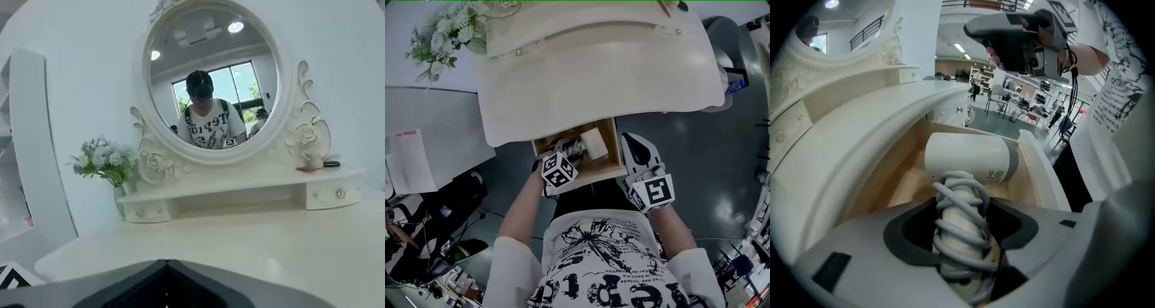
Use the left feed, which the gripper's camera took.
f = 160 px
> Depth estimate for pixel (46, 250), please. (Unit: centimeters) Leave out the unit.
53.2
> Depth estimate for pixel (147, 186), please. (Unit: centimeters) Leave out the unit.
55.3
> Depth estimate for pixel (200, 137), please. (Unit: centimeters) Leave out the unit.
53.1
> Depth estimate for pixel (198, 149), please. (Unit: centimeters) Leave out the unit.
51.3
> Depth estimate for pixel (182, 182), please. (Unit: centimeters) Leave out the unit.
52.8
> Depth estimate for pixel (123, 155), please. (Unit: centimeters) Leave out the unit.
50.5
